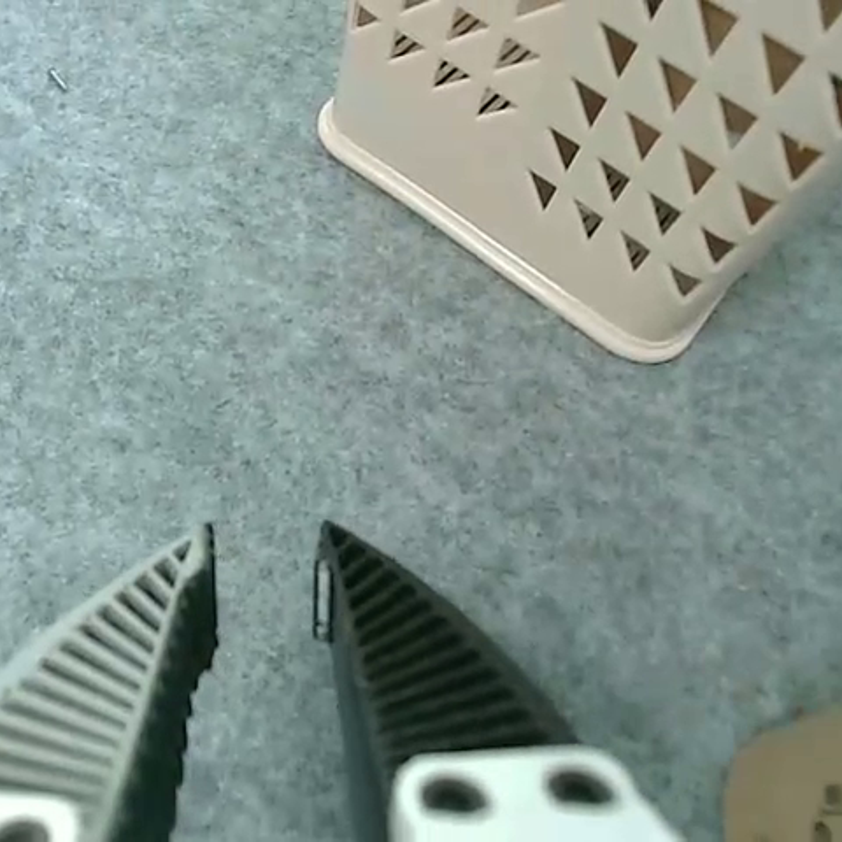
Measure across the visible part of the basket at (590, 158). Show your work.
True size ≈ 13.4 cm
Edges: (371, 181), (823, 181)
Size in the image = 823 - 371 = 452 px
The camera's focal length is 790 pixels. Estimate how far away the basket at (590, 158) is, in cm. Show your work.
Depth = focal length * true size / size in the image = 790 * 13.4 / 452 = 23.4 cm
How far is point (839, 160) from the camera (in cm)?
18.1
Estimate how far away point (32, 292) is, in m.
0.239
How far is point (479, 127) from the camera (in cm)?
23.7
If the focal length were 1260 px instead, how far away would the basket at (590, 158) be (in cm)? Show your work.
Depth = focal length * true size / size in the image = 1260 * 13.4 / 452 = 37.4 cm
